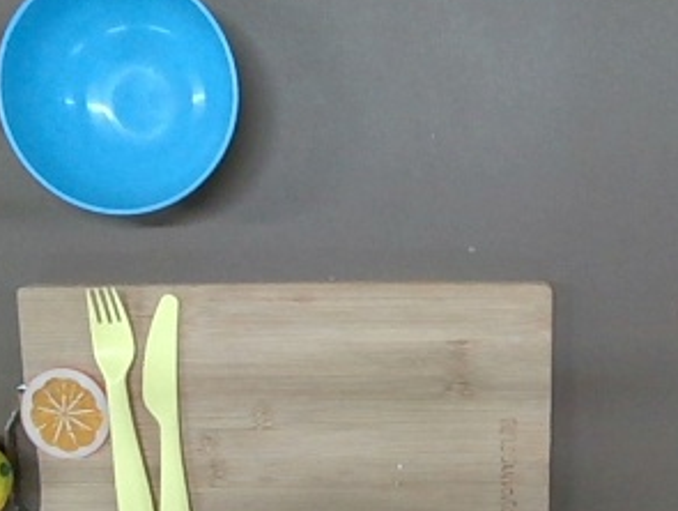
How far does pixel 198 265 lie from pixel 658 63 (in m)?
0.305

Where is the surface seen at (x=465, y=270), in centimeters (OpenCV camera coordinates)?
(7.8, 1.0, 55.0)

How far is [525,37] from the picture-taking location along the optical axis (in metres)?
0.538

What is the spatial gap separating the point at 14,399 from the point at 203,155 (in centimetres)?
20.5

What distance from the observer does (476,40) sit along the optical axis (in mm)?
541

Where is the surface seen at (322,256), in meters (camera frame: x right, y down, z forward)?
(-0.009, 0.001, 0.559)

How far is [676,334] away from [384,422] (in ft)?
0.624

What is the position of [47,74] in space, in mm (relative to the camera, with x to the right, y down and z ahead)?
(-167, -103, 542)

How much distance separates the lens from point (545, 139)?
21.26 inches

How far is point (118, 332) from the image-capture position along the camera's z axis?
559mm

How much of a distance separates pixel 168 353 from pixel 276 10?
0.712 feet

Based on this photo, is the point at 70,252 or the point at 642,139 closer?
the point at 642,139

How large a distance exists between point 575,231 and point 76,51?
314mm

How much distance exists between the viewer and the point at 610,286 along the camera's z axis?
1.774 ft

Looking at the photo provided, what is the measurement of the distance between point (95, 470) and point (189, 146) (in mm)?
212

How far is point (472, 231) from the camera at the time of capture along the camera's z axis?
0.548 metres

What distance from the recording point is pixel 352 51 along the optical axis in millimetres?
550

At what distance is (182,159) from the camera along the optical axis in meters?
0.544

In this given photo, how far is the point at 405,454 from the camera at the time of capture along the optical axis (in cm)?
54.9
